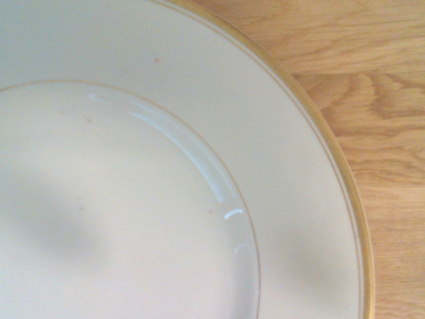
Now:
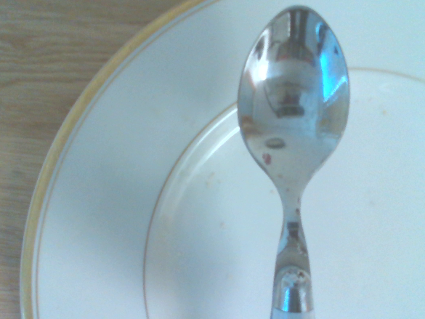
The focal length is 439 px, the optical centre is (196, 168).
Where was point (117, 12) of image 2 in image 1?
out of view
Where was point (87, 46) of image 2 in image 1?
out of view
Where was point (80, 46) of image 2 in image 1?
out of view
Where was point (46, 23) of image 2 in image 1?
out of view
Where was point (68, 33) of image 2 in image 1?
out of view
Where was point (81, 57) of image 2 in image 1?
out of view
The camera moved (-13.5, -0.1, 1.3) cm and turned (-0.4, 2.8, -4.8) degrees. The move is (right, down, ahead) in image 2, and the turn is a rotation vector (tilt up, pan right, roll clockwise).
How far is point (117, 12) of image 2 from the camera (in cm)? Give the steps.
Same point in image 1: out of view, so can't triangulate
Depth by eye ≈ 17.5 cm
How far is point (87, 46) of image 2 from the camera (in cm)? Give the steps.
Same point in image 1: out of view, so can't triangulate
Depth by eye ≈ 17.5 cm
